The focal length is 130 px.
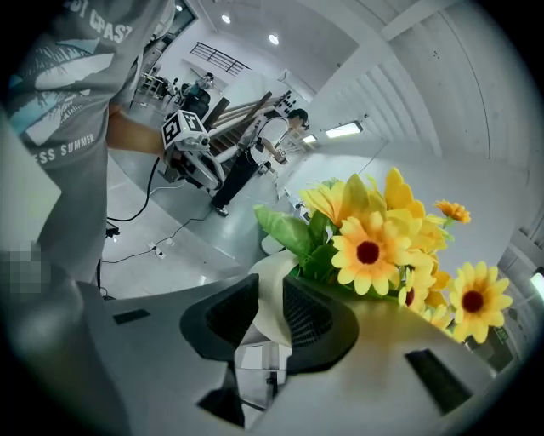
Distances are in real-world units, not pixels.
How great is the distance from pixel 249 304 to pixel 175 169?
306 mm

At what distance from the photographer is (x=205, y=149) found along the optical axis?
266 mm

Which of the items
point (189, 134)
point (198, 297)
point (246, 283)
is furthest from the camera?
point (189, 134)

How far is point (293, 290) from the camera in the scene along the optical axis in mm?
81

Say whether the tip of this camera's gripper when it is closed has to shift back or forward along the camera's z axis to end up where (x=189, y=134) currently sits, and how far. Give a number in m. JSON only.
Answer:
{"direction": "forward", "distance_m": 0.111}

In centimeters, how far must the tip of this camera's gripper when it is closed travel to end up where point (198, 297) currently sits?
6.2

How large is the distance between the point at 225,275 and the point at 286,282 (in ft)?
3.932

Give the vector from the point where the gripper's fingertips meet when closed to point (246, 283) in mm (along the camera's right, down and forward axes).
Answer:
(-12, -5, -22)

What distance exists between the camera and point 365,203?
0.323ft

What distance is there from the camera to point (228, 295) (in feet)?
0.210

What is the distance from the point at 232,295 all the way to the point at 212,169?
282 mm

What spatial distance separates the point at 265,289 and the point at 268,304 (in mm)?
14

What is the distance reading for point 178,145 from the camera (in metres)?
0.208

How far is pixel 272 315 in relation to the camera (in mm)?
93

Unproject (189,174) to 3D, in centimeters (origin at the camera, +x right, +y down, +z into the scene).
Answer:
(-17.3, -8.9, 23.3)

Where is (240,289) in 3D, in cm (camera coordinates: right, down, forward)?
(-2.1, 4.7, 7.6)

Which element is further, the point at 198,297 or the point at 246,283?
the point at 246,283

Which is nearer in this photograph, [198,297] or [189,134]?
[198,297]

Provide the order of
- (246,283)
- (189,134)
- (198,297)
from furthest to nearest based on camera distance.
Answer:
(189,134)
(246,283)
(198,297)

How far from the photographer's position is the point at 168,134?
0.206m

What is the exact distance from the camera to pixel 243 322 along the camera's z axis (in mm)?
77

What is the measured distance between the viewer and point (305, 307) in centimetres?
6.9

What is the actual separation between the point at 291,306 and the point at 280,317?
0.062ft

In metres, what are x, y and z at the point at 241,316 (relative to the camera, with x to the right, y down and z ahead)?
(-0.022, 0.070, 0.076)

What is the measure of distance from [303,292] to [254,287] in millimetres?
41
